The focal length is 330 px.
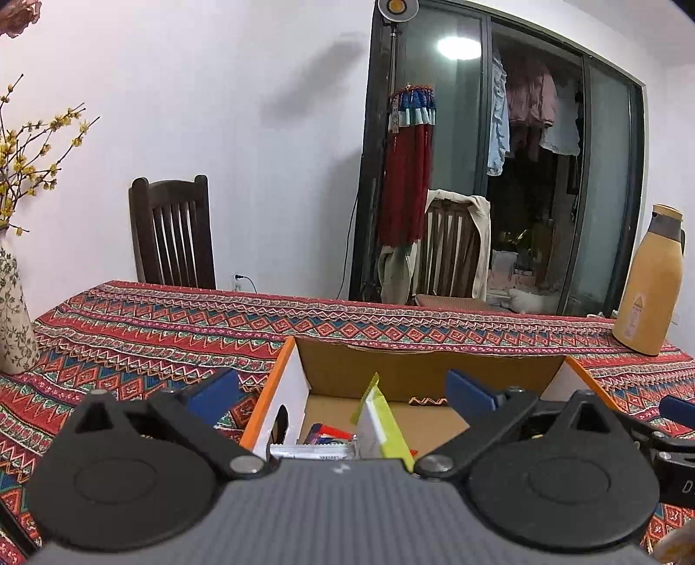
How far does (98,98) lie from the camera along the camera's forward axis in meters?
0.436

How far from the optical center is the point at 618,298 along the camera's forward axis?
77.16 inches

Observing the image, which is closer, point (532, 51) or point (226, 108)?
point (226, 108)

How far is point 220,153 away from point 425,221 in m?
0.970

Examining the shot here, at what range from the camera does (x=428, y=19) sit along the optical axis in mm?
1487

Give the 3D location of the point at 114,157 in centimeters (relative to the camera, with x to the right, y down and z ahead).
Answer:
(-51.4, -29.7, 55.0)

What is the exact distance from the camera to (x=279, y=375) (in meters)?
0.260

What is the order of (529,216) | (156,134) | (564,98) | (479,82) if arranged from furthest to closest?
(529,216)
(564,98)
(479,82)
(156,134)

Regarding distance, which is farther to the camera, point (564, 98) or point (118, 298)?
point (564, 98)

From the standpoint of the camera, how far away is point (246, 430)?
189 millimetres

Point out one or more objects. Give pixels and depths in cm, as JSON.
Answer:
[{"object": "cardboard box", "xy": [430, 370], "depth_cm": 32.3}]

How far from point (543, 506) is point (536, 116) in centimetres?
294.7

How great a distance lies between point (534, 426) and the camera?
81mm

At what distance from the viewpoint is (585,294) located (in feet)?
6.693

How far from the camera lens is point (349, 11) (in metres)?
1.387

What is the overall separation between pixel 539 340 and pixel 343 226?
4.724 ft

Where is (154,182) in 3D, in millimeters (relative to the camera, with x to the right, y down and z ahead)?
(-500, -285, 726)

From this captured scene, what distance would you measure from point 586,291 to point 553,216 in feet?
5.198
